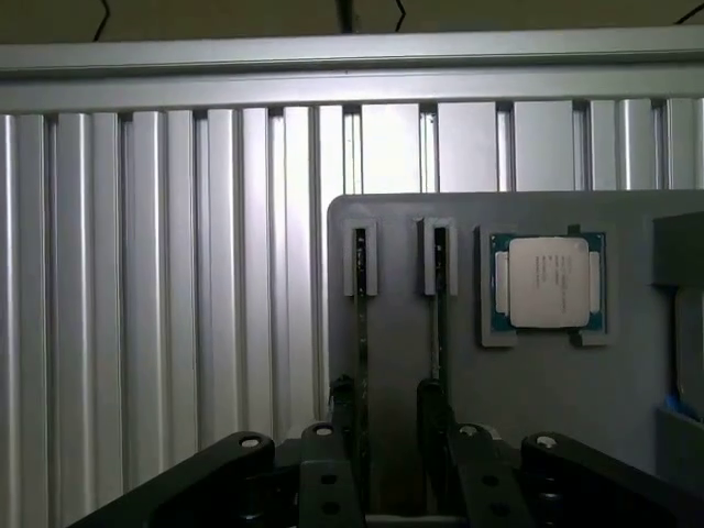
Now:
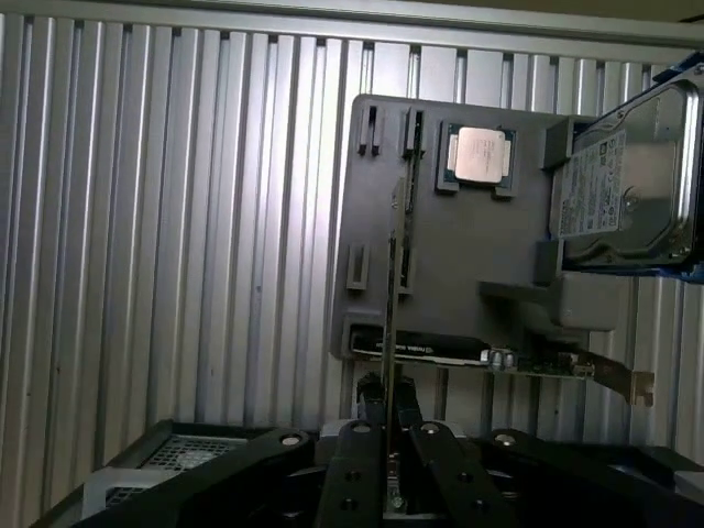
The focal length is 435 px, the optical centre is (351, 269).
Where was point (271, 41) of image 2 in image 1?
[198, 118]
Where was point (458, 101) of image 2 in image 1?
[503, 186]
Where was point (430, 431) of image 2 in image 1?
on the gripper
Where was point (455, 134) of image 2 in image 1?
[504, 251]
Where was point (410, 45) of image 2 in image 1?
[419, 103]
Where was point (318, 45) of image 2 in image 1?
[273, 117]
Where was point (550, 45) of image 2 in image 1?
[651, 80]
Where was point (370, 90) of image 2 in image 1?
[359, 180]
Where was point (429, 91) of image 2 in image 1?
[456, 172]
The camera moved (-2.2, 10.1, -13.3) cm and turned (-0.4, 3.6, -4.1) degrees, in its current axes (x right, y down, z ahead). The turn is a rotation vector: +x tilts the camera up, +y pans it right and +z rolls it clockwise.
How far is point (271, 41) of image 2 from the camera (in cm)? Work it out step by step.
Match in image 1: (198, 118)
Lens distortion: small
Corrected for the turn = (198, 118) rotated by (0.4, -3.6, 4.1) degrees = (178, 99)
Parallax in x = 178 - 271 = -93 px
Pixels from centre = 178 - 351 = -173 px
Depth = (focal length * move right - pixels from centre * move ahead) / parallax = (435 * (-2.2) - (-173) * (-13.3)) / (-93) = (-957 - 2300.9) / (-93) = -3257.9 / (-93) = 35.0 cm
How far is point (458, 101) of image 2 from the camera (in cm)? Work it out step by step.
Match in image 1: (503, 186)
Lens distortion: small
Corrected for the turn = (503, 186) rotated by (0.4, -3.6, 4.1) degrees = (479, 194)
Parallax in y = 194 - 101 = 93 px
Pixels from centre = 194 - 269 = -75 px
Depth = (focal length * move down - pixels from centre * move ahead) / parallax = (435 * 10.1 - (-75) * (-13.3)) / 93 = (4393.5 - 997.5) / 93 = 3396 / 93 = 36.5 cm
